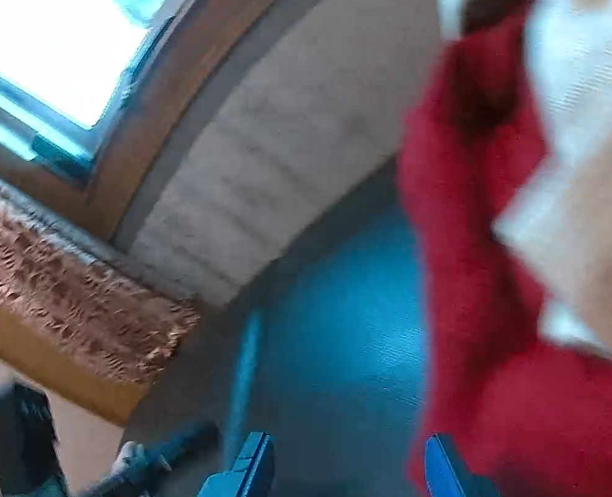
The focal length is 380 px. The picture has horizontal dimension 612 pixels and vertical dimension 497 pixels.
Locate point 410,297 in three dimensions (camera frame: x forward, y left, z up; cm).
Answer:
(30.4, -8.6, -3.9)

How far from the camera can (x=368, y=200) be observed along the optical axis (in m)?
0.498

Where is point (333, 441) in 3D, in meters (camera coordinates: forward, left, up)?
(0.267, -0.020, -0.149)

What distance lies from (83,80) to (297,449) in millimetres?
964

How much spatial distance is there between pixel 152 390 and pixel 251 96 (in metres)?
0.761

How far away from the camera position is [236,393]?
0.463 meters

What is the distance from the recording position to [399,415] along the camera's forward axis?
23.3 cm

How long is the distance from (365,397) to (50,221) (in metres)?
0.877

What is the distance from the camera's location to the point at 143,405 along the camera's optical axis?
2.972ft

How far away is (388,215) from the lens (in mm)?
426

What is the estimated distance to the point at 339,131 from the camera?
73.9cm

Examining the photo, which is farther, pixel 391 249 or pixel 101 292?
pixel 101 292

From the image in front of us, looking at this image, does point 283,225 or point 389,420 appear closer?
point 389,420

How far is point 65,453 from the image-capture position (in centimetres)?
154.1

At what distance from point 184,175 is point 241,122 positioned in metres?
0.182

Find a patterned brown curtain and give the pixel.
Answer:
[19,272]

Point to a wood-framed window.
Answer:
(37,12)

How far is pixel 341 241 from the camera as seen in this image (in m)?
0.482
